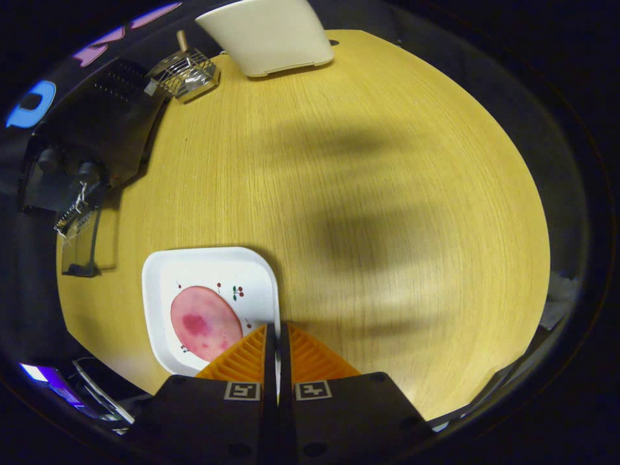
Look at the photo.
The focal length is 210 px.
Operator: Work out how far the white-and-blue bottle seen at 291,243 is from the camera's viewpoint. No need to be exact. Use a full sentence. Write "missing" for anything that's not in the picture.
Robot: missing
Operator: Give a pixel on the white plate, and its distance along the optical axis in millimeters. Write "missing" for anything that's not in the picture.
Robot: 165,284, 178 mm
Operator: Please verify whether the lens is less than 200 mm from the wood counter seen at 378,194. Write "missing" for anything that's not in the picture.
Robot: yes
